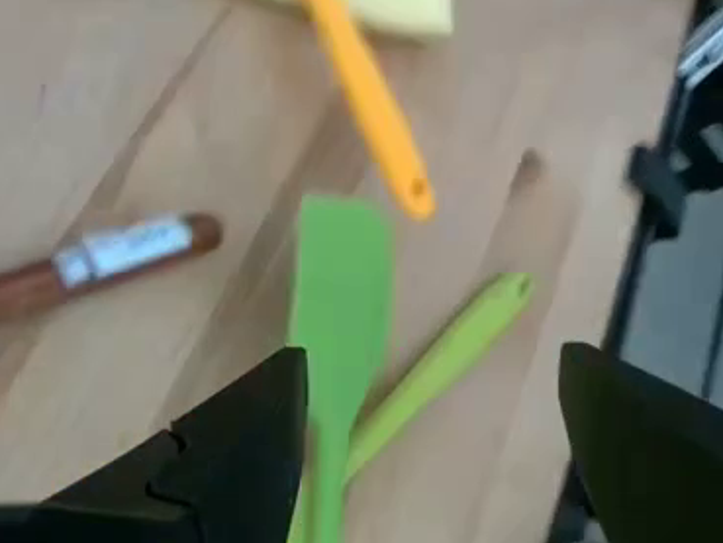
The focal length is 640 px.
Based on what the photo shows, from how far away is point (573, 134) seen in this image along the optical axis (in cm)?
31.0

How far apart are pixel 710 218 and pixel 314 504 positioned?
2.424 m

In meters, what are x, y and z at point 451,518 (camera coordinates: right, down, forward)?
(0.034, 0.093, 0.241)

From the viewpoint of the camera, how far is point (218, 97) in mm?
198

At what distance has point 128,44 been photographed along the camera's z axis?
0.182 meters

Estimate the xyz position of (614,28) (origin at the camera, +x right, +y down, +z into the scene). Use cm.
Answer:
(13.9, -13.3, 34.1)

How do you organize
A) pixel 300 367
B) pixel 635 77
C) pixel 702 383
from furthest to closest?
pixel 702 383, pixel 635 77, pixel 300 367

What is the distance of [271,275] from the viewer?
0.668 ft

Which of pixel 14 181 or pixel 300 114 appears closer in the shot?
pixel 14 181

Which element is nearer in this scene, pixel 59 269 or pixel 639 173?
pixel 59 269

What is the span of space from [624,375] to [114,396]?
0.438 feet

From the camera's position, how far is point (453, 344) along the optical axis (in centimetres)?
23.8

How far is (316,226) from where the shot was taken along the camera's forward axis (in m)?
0.178

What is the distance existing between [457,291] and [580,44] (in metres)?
0.161

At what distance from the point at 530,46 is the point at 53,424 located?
0.827 feet

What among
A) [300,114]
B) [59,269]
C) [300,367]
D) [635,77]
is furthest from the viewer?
[635,77]

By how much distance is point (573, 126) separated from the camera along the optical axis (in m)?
0.311

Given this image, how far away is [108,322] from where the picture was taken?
0.173m

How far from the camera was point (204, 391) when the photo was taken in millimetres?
187

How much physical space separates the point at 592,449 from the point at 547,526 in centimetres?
20.5

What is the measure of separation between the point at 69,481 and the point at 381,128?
0.447ft

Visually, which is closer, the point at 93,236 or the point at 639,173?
the point at 93,236

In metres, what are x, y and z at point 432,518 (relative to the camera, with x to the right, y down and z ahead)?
(0.026, 0.091, 0.235)
